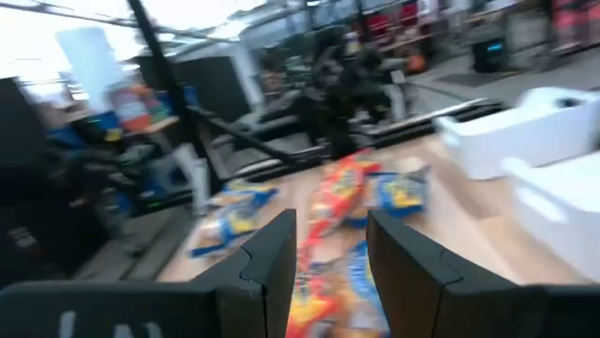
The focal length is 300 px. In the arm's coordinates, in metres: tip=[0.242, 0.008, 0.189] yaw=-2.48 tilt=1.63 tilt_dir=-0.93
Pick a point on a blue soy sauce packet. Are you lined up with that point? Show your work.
Blue soy sauce packet: at (230, 223)
Going straight down, the gripper lands: below the picture
Error right in the picture: about -0.194 m
Error up in the picture: about 0.376 m
Picture right, in the arm's axes = (cos(yaw), sin(yaw)) = (cos(-2.48), sin(-2.48)) = (-0.789, -0.614)
Picture up, in the arm's axes = (-sin(yaw), cos(yaw)) = (0.614, -0.789)
Move = error right * picture right + error up * picture up = -0.194 * (-0.789, -0.614) + 0.376 * (0.614, -0.789) = (0.384, -0.178) m
Target = tip + move = (0.242, 0.008) + (0.384, -0.178) = (0.626, -0.170) m
Length of the move = sqrt(0.384^2 + (-0.178)^2) = 0.423 m
Lined up (within 0.02 m)? 0.423 >= 0.02, so no
